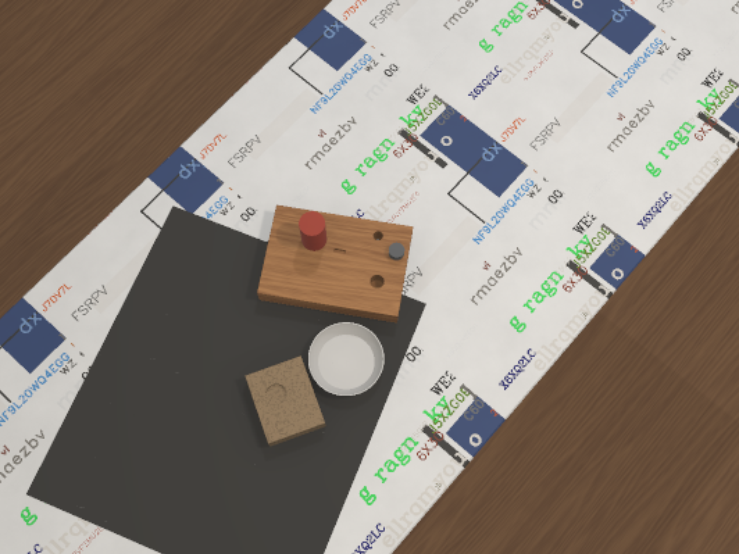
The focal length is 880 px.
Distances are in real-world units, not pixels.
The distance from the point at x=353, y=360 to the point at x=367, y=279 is 9.9 centimeters.
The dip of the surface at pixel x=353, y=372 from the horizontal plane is 0°.
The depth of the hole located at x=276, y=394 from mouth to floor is 0.4 centimeters.
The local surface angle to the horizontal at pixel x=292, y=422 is 0°.
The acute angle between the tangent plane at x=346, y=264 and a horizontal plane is 0°.
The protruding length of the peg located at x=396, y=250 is 1.0 centimeters.
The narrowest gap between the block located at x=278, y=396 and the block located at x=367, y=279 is 6.6 centimeters.
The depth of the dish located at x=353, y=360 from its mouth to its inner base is 1.5 centimeters.
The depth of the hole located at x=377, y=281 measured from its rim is 1.9 centimeters.
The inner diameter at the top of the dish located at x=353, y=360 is 8.8 centimeters.
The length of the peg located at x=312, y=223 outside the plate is 4.9 centimeters.
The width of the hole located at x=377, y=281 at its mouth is 1.8 centimeters.
